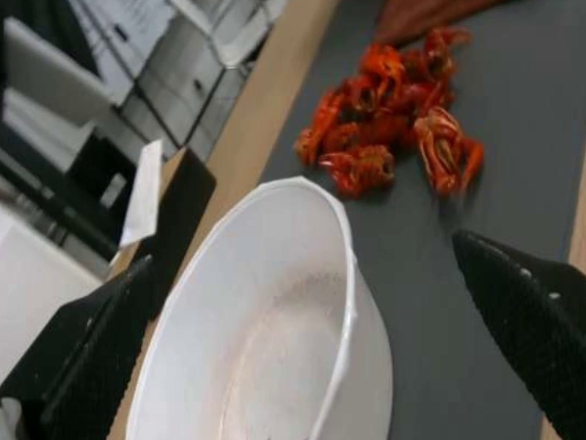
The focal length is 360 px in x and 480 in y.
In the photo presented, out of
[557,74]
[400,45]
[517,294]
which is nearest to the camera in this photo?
[517,294]

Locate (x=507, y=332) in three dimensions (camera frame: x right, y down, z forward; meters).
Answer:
(0.060, 0.024, 0.103)

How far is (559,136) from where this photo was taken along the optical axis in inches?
10.83

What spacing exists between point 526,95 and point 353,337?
0.747 feet

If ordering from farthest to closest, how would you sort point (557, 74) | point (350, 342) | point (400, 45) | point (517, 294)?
point (400, 45) > point (557, 74) > point (350, 342) > point (517, 294)

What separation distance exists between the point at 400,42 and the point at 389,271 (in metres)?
0.252

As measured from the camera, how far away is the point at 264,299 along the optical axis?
0.377 metres

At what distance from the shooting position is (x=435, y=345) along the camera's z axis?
0.259m

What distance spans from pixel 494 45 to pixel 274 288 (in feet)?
0.927

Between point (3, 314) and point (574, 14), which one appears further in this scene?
point (3, 314)

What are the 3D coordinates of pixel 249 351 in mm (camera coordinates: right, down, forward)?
(-44, 101, 366)

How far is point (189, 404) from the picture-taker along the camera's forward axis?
0.350 m

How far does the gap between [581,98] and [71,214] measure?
84.2cm

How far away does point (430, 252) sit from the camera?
295 millimetres

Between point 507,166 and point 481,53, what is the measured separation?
0.398 ft

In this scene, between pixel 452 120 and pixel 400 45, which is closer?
pixel 452 120

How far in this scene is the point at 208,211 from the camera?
591 mm

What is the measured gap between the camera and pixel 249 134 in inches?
24.84

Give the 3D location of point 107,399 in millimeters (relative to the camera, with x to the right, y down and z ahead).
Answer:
(-48, 34, 89)

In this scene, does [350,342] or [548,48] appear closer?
[350,342]

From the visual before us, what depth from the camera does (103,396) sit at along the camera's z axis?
0.283 feet

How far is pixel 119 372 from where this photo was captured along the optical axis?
94mm

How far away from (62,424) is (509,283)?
0.366 ft
